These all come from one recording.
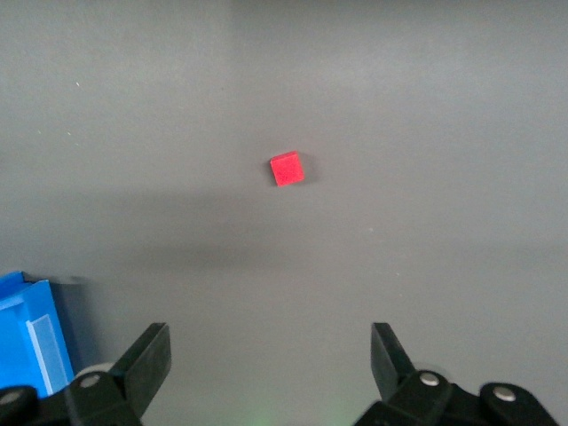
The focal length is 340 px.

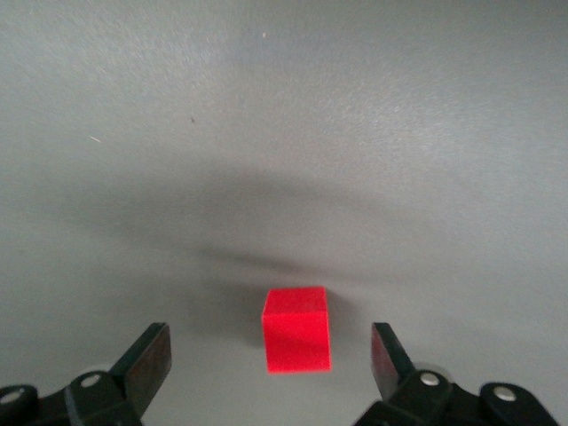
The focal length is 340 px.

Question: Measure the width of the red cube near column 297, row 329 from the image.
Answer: Roughly 3.5 centimetres.

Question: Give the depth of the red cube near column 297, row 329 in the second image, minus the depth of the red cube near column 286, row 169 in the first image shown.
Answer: -28.8 centimetres.

